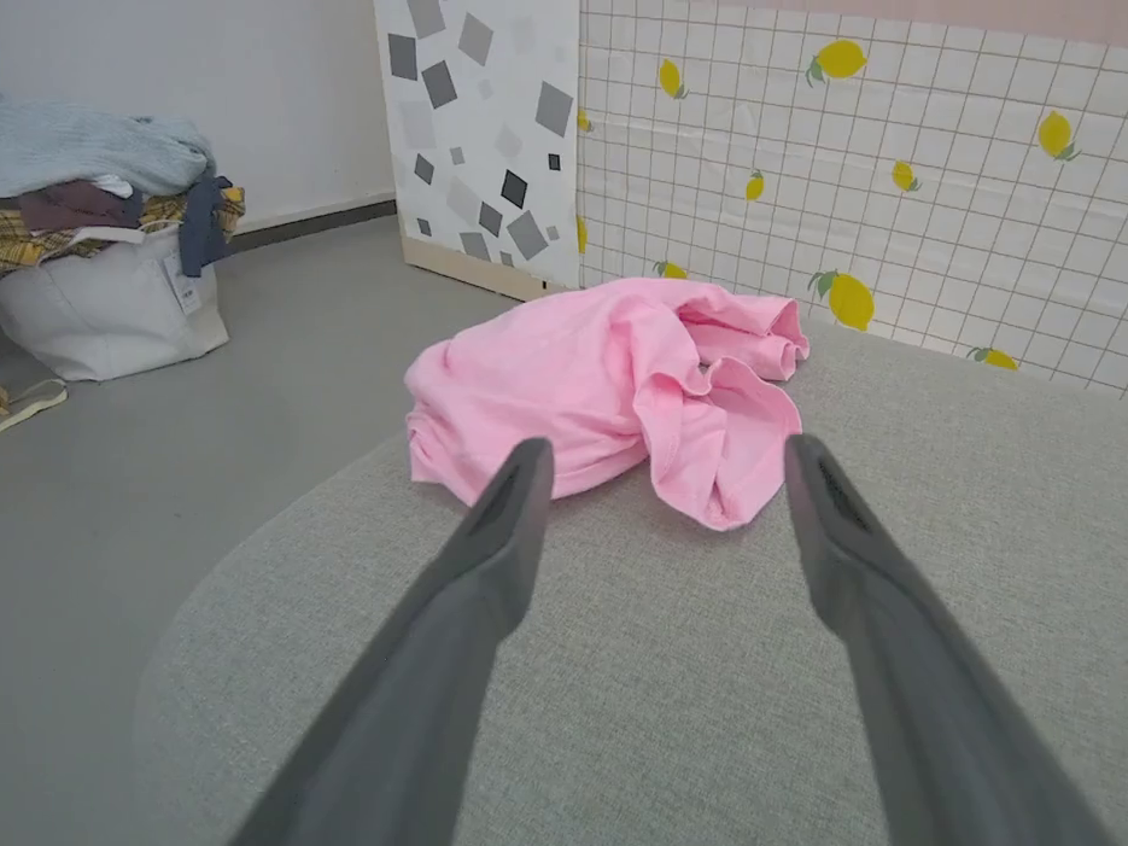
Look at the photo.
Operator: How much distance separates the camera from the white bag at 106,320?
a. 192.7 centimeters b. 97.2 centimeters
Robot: b
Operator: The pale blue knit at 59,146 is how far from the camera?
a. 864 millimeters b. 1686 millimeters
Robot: a
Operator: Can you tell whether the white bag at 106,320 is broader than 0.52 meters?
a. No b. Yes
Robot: a
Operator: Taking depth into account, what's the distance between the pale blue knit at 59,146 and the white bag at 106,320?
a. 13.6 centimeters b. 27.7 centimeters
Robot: b
